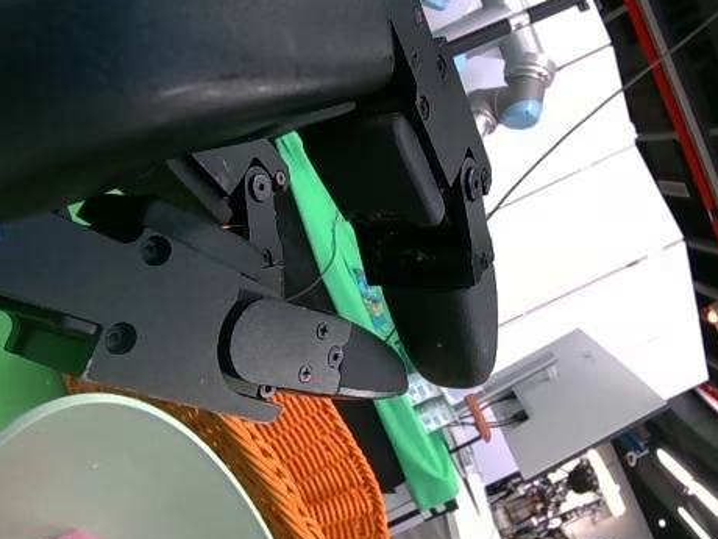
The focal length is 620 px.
How much extra distance from the camera does the point at (x=495, y=2) have compared with the point at (x=309, y=530)? -> 1.17 meters.
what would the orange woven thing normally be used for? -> it looks like a basket, so it's normally used for holding or carrying things.
Give me the range from the camera to the bowl at (x=88, y=499). -> 0.24 meters.
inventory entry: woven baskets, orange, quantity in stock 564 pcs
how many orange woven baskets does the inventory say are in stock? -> the inventory lists 564 pcs in stock.
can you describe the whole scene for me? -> black gripper fingers fill much of the view, with a pale round container and an orange woven basket below them. behind them there's a bright green surface, large white panels and part of a grey robot arm with blue caps. the background at the right is dark, with some bright lights.
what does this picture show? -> it shows a black robot gripper close up in an indoor workspace, with an orange woven basket, a pale round container and a green surface around it.
Now find how far the point at (x=440, y=502) is from the bowl at (x=88, y=499). -> 0.86 meters.
